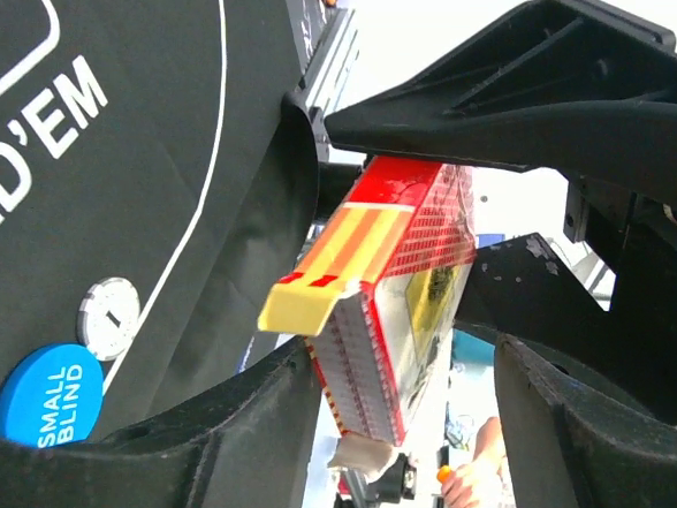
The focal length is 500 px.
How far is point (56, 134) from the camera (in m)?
0.196
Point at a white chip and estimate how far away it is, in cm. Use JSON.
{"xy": [109, 310], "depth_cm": 23.4}
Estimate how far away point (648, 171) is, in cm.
10.7
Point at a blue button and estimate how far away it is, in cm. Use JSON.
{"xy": [48, 402], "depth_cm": 19.9}
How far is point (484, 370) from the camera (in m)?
2.860
